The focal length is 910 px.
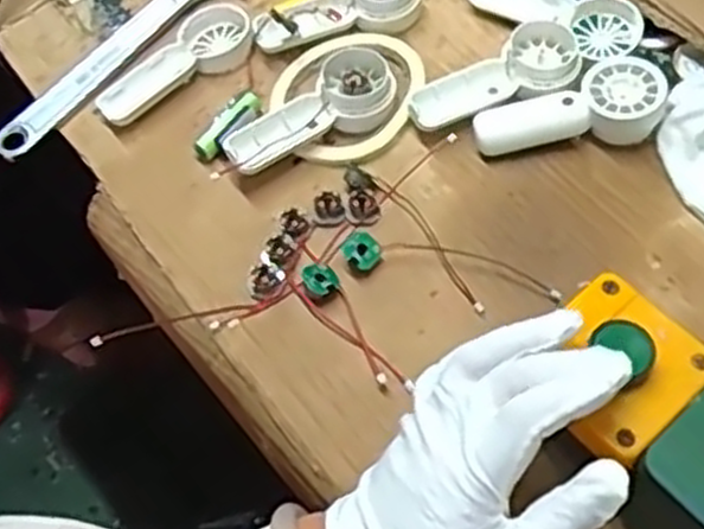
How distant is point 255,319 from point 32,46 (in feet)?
0.844

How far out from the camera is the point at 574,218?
1.690 ft

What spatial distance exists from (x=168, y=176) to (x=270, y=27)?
11.7cm

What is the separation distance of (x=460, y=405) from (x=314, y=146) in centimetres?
21.6

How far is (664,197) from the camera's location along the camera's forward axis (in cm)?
51.3

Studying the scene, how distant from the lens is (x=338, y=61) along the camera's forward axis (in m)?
0.566

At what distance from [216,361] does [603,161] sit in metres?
0.248

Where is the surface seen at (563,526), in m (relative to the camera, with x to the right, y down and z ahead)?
(0.083, 0.102, 0.367)

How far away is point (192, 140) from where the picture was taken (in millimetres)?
559

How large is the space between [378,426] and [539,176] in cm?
17.4

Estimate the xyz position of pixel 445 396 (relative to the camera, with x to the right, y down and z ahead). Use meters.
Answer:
(0.040, 0.056, 0.397)

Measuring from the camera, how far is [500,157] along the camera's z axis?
53.3cm

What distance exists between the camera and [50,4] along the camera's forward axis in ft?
2.046

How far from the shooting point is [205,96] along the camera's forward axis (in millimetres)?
575

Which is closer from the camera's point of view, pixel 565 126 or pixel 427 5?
pixel 565 126

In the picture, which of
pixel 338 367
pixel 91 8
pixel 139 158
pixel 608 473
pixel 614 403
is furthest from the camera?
pixel 91 8

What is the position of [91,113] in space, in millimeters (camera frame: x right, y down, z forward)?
(-167, -97, 579)

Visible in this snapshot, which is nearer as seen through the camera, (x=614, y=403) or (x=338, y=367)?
(x=614, y=403)

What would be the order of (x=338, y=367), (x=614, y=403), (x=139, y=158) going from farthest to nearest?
(x=139, y=158)
(x=338, y=367)
(x=614, y=403)

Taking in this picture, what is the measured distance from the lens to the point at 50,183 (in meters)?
0.845

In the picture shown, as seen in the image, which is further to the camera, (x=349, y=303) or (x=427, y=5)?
(x=427, y=5)

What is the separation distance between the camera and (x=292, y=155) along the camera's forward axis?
0.542 meters

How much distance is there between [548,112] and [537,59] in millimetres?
44
